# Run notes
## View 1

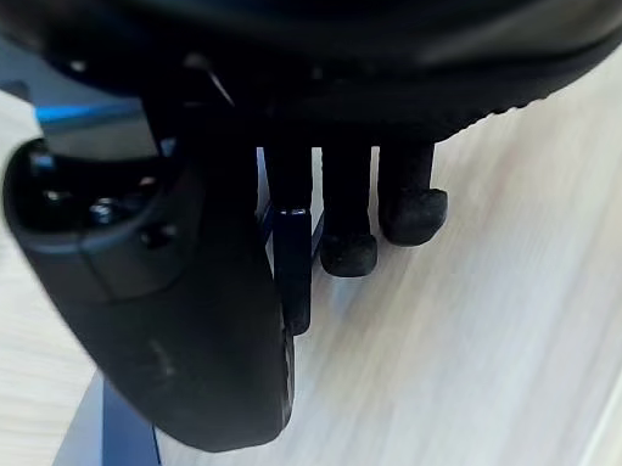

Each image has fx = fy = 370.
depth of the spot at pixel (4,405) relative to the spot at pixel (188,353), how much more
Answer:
27.5 cm
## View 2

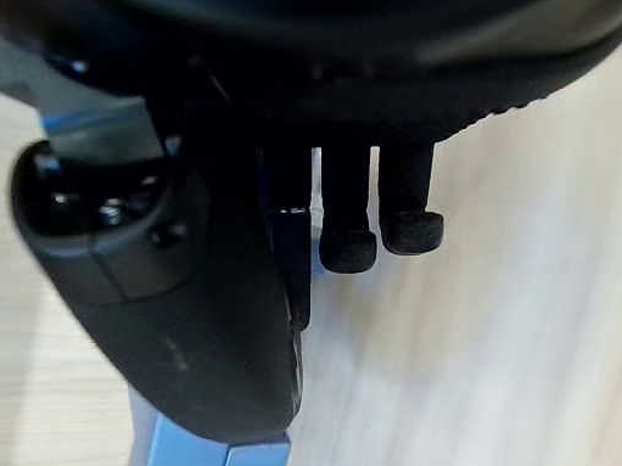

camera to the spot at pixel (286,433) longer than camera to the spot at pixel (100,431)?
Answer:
No
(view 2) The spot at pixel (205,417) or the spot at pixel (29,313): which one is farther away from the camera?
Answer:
The spot at pixel (29,313)
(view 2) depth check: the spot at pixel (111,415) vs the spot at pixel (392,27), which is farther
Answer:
The spot at pixel (111,415)
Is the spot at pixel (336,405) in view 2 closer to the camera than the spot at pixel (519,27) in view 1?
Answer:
No
